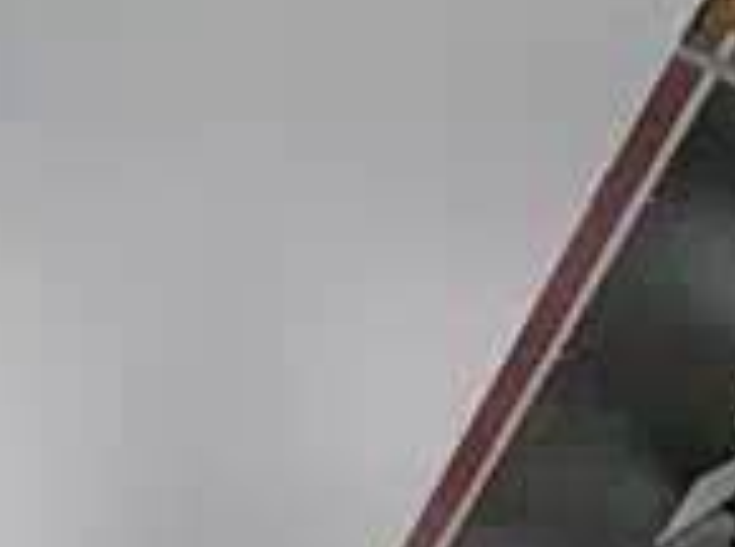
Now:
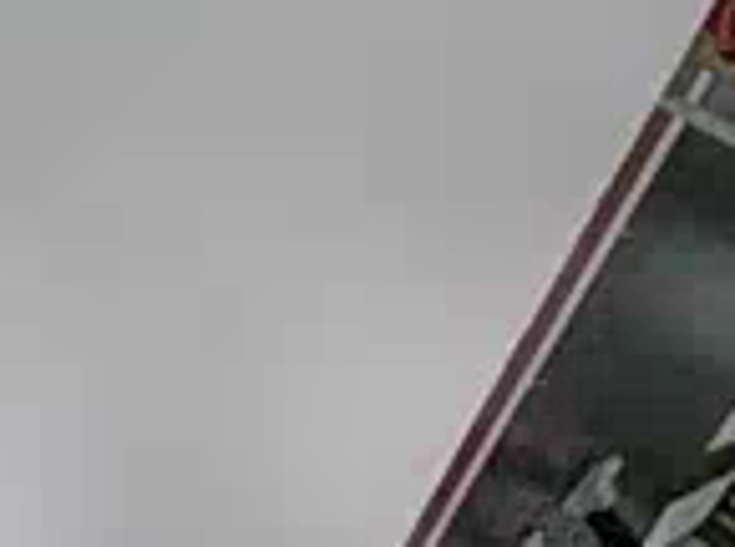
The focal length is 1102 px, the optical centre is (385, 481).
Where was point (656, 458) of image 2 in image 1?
[684, 431]
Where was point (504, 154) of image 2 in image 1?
[526, 76]
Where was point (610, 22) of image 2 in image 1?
out of view
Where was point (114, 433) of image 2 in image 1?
[119, 361]
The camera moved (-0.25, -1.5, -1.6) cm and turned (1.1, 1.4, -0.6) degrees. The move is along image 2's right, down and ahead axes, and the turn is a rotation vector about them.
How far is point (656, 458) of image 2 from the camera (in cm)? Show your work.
Match in image 1: (684, 431)
Lens distortion: small
Corrected for the turn = (684, 431) rotated by (-1.1, -1.4, 0.6) degrees = (655, 455)
Parallax in y = 455 - 458 = -3 px, too small to triangulate
Depth ≈ 533.6 cm
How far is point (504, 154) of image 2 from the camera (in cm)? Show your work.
Match in image 1: (526, 76)
Lens distortion: small
Corrected for the turn = (526, 76) rotated by (-1.1, -1.4, 0.6) degrees = (502, 102)
Parallax in y = 102 - 154 = -52 px
Pixels from centre = 102 - 481 = -379 px
Depth = (focal length × move down - pixels from centre × move ahead) / parallax = (1102 × (-1.5) - (-379) × (-1.6)) / (-52) = (-1653 - 606.4) / (-52) = -2259.4 / (-52) = 43.5 cm
